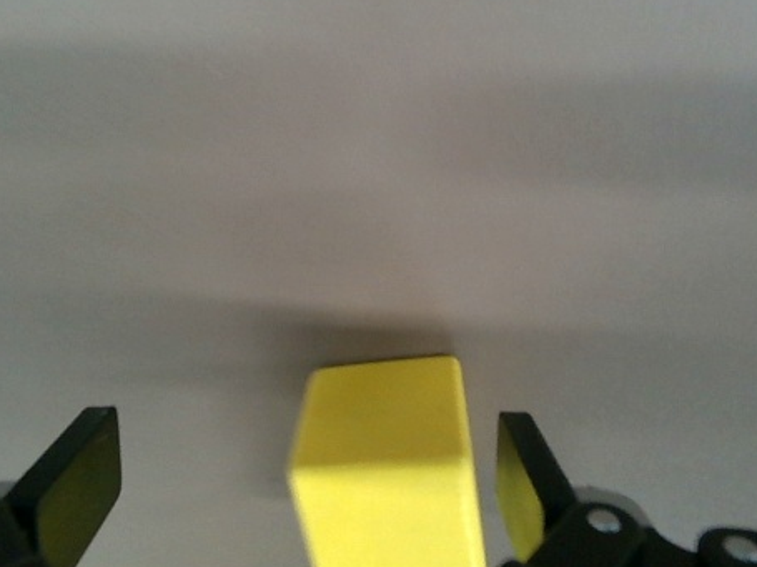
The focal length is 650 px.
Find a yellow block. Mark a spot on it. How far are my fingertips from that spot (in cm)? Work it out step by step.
Where the fingertips would meet: at (314, 428), depth ≈ 16.4 cm
Yellow block: at (388, 471), depth ≈ 17.1 cm
Ahead = object depth − fingertip depth = 17.1 − 16.4 = 0.7 cm
Right of the fingertips ≈ 1.9 cm
Down from the fingertips ≈ 1.4 cm
Straight-line distance = √(ahead² + right² + down²) = √(0.7² + 1.9² + 1.4²) = 2.5 cm
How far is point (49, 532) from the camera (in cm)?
11.6
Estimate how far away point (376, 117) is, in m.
0.189
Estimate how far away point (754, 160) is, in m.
0.182
